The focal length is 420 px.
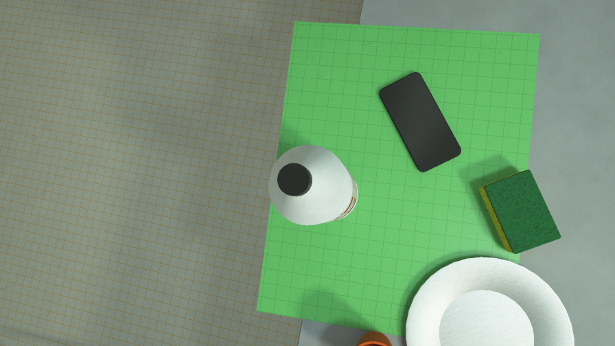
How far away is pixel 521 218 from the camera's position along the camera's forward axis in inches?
23.68

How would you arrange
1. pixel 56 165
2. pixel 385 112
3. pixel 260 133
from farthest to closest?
pixel 56 165, pixel 260 133, pixel 385 112

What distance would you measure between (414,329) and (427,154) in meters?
0.27

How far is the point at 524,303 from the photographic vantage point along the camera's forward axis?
62.1cm

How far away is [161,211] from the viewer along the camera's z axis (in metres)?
1.69

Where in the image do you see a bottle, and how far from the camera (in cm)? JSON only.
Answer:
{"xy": [311, 186], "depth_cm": 39.8}

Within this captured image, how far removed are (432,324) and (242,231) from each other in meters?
1.08

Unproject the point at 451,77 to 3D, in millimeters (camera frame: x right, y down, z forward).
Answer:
(230, -152, 674)

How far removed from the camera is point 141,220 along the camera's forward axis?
1703mm

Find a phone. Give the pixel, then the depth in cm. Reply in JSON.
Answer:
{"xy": [419, 122], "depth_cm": 66.8}

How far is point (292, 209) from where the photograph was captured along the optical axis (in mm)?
433

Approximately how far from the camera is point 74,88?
1.81 metres

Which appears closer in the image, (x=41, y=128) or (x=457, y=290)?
(x=457, y=290)

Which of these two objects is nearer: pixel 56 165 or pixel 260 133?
pixel 260 133

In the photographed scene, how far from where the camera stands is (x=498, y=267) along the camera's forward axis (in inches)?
24.62

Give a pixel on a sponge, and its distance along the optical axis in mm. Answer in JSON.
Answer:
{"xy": [519, 212], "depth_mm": 602}

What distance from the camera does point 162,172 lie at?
170.6cm

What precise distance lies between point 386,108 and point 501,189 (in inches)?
8.24

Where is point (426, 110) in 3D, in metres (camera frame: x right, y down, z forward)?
(0.188, -0.098, 0.668)

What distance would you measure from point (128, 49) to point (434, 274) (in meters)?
1.63
